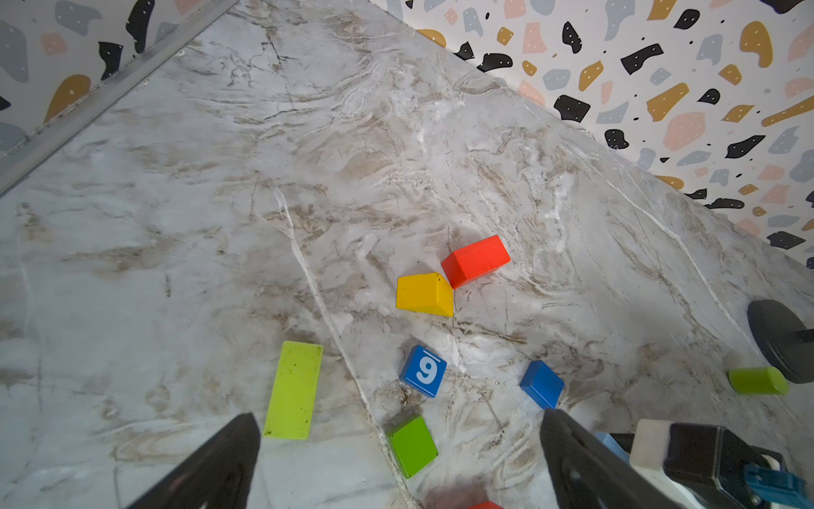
### Setting something down next to the lime-green brick located at (286, 419) but not between the light blue block located at (425, 366) and the lime-green brick located at (286, 419), which side of the lime-green brick located at (286, 419) should it go, left or right?
left

### If the box drawn around the green cube located at (411, 439) is expanded until it covers the lime-green brick located at (286, 419) too, which vertical edge of the box stays where it was, the left or right one?
right

